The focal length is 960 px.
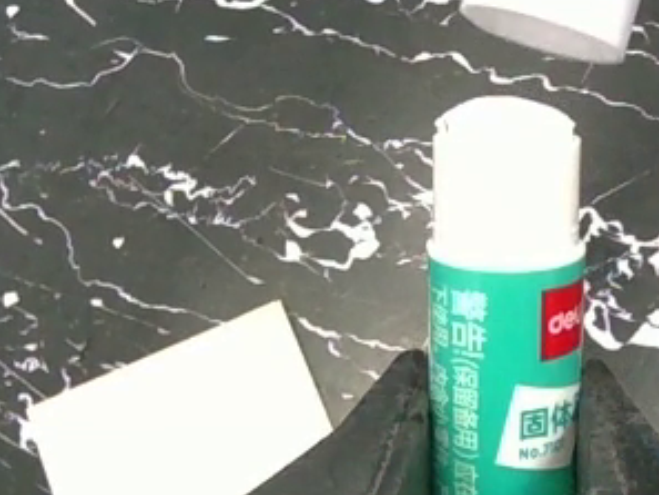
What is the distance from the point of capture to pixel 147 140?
444mm

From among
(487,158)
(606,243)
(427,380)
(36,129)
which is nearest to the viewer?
(487,158)

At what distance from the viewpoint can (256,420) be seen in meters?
0.397

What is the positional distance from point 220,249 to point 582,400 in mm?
318

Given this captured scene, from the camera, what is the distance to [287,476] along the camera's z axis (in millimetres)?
97

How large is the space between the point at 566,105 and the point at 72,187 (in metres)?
0.218

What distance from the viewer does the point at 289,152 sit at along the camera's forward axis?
1.419 ft

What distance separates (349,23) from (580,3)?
1.174 ft

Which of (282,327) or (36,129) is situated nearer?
(282,327)

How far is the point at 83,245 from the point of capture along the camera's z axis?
434 millimetres

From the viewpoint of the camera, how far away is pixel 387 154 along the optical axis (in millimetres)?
425

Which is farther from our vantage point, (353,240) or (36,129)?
(36,129)

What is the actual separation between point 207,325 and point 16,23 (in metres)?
0.172

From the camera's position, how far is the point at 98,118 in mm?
451

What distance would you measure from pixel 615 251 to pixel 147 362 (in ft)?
0.654

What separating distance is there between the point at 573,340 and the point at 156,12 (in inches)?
15.18

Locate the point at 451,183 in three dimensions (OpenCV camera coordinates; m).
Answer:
(0.014, -0.007, 0.110)

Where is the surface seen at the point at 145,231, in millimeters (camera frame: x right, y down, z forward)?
(-75, -6, 431)

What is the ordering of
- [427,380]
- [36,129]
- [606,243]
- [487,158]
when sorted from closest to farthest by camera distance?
[487,158] < [427,380] < [606,243] < [36,129]

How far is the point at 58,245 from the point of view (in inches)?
17.14

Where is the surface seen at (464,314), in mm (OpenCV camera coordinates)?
(16, 8, 111)

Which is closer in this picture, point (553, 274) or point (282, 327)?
point (553, 274)

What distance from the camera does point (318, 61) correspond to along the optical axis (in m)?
0.444
